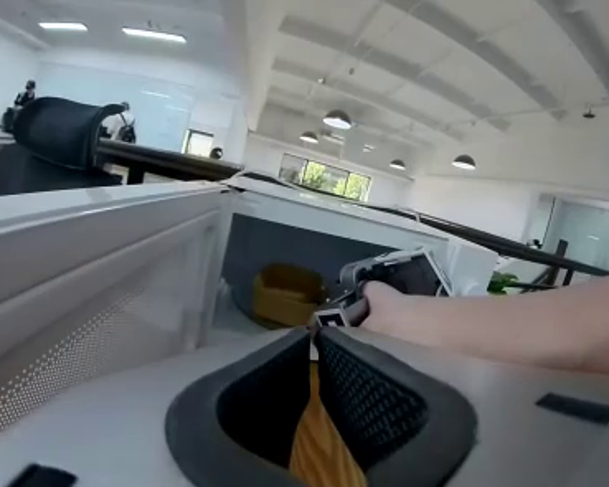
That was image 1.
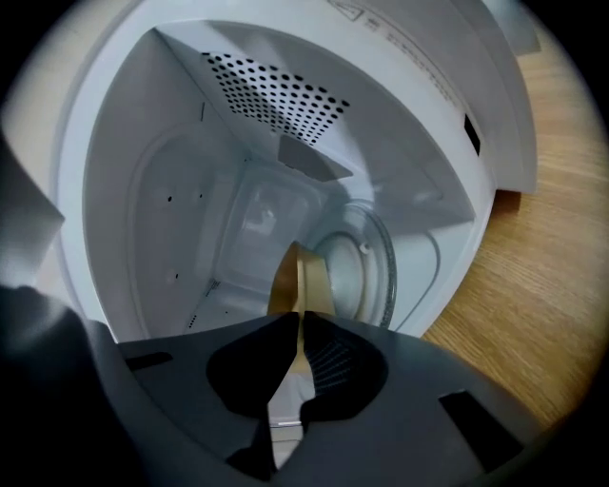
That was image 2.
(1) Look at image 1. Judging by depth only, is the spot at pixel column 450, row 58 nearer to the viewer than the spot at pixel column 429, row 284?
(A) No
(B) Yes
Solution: A
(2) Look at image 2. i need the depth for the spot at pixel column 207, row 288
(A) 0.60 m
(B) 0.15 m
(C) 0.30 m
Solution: C
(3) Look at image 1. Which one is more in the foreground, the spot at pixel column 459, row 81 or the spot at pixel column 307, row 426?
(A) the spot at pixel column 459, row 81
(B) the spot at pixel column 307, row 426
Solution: B
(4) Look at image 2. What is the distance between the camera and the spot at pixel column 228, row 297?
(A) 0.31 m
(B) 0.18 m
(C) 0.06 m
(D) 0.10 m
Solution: A
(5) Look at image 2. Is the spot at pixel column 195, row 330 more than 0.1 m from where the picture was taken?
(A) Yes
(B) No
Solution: A
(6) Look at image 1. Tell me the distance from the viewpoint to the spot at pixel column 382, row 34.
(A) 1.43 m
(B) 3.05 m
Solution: B
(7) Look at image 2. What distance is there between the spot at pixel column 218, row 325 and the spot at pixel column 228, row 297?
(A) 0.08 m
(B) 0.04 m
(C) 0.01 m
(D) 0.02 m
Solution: A
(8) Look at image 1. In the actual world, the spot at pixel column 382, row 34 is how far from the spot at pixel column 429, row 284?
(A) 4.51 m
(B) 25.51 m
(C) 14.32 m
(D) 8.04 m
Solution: A
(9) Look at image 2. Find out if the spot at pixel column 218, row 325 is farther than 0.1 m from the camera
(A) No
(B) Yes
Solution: B
